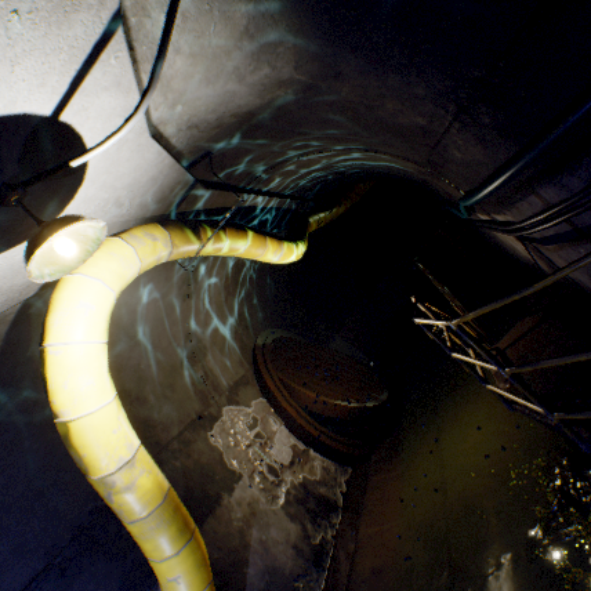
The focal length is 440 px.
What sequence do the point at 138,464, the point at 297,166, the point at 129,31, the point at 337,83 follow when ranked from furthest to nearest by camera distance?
the point at 297,166 > the point at 138,464 > the point at 337,83 > the point at 129,31

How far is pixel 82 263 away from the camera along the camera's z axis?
2.86 m

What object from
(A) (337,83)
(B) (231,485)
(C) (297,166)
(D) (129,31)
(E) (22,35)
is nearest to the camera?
(E) (22,35)

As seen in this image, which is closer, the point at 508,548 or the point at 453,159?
the point at 453,159

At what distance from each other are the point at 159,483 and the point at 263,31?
3483 millimetres

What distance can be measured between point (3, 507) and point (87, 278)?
233cm

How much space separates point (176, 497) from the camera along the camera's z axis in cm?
392

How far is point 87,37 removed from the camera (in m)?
2.27

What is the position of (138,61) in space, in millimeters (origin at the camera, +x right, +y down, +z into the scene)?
(-950, -1454, 2770)

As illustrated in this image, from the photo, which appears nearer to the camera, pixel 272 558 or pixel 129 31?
pixel 129 31

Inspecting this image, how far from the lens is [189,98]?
10.8 feet

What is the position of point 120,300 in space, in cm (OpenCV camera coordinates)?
(-185, 3, 501)

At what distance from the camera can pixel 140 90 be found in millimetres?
2993

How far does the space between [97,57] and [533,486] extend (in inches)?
213

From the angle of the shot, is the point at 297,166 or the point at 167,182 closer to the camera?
the point at 167,182

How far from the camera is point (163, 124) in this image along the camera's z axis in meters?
3.46

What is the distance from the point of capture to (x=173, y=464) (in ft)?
17.6

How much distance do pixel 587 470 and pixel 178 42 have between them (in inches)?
181

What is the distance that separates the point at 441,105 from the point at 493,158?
0.65 m

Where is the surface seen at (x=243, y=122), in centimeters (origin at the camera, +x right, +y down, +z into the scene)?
(-44, -156, 394)

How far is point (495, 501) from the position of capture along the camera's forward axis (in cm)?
503

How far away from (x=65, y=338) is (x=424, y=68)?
10.5ft

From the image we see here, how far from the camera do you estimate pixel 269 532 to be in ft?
18.3
